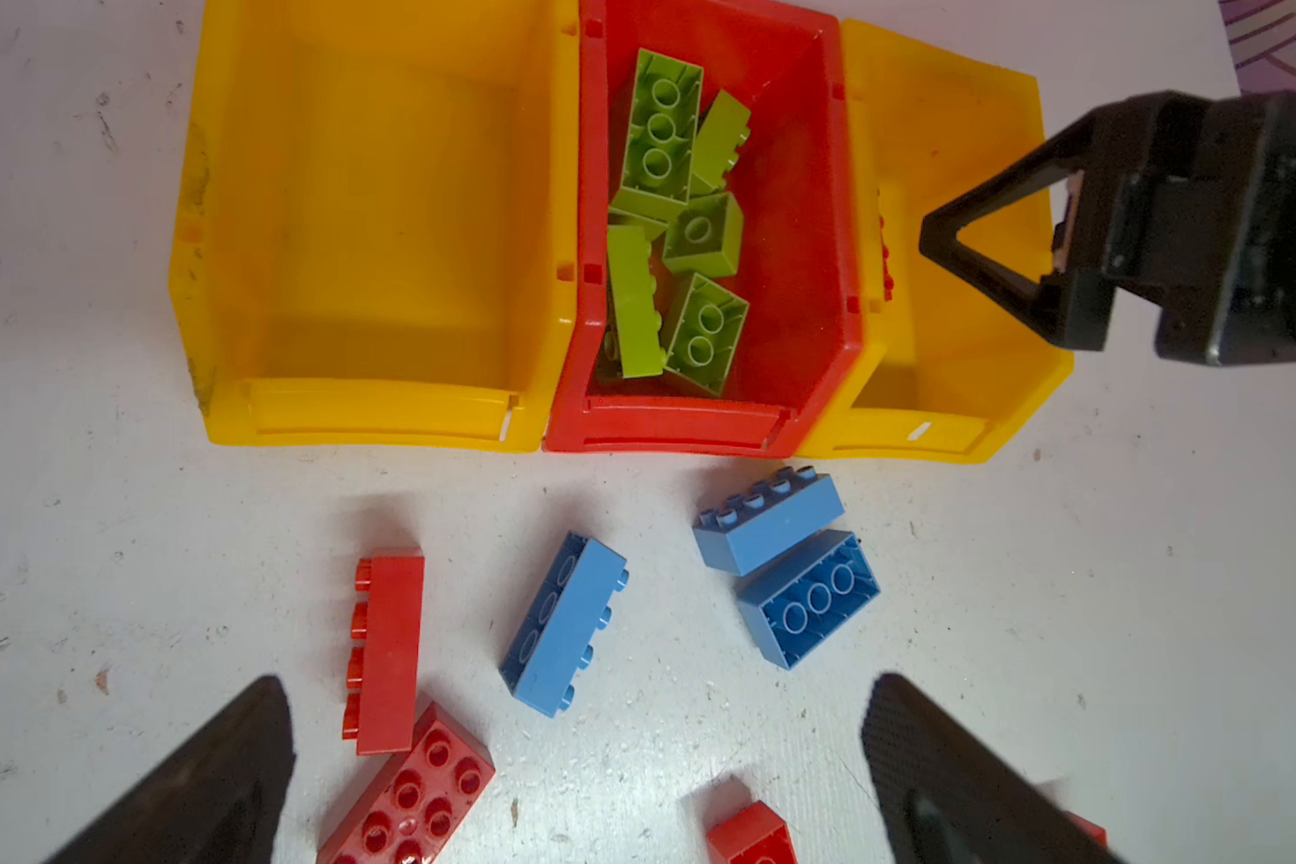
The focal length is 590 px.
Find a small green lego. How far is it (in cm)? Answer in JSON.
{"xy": [700, 248], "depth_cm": 28.5}
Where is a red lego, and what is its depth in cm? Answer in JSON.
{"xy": [400, 824], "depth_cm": 22.2}
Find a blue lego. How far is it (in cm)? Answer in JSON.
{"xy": [588, 571], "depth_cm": 24.2}
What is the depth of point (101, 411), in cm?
22.6
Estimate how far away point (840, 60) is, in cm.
25.9
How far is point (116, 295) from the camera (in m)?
0.23
